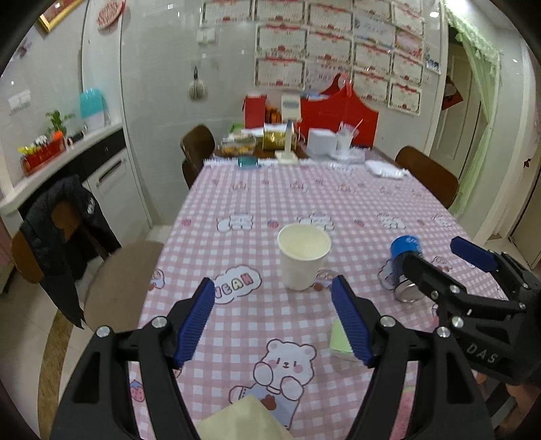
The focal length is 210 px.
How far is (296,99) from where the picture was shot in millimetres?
593

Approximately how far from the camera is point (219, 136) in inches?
43.89

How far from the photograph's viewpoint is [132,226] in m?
1.195

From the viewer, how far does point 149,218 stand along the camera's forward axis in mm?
1420

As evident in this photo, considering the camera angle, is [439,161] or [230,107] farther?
[439,161]

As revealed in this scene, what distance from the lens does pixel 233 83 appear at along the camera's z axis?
0.921 metres

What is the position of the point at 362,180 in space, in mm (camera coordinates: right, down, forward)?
(302, -152, 636)

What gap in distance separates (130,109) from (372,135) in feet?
4.703

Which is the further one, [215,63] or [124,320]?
[215,63]

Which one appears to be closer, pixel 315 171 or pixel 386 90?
pixel 315 171

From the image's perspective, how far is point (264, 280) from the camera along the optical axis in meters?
0.330

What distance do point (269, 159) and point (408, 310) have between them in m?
0.633

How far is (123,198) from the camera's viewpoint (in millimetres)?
1066

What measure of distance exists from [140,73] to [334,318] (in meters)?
1.434

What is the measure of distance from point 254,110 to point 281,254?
0.873m

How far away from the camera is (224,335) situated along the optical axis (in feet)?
0.827

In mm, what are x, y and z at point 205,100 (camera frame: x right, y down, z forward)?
(-370, -703, 966)

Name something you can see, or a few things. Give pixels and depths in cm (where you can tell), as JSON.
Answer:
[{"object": "white paper cup", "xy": [303, 259]}, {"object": "black jacket", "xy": [48, 234]}, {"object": "pink checked tablecloth", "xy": [338, 210], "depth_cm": 49.2}]
